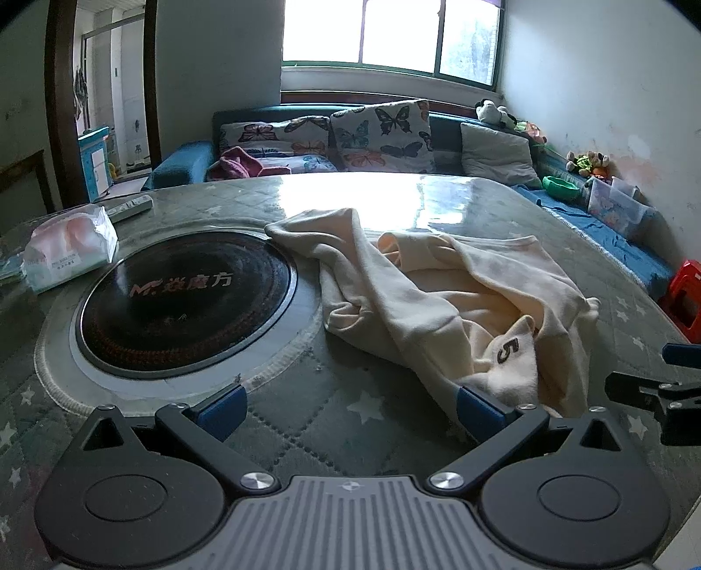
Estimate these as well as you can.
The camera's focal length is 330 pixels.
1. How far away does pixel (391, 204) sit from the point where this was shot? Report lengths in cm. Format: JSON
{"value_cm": 46.3}
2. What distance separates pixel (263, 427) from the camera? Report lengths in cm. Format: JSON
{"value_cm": 17.8}
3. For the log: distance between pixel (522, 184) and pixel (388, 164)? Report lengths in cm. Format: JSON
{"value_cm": 90.6}
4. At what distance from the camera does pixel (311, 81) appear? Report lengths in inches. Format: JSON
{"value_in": 79.4}
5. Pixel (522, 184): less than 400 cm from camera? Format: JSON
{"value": true}
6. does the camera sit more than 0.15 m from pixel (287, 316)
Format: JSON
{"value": true}
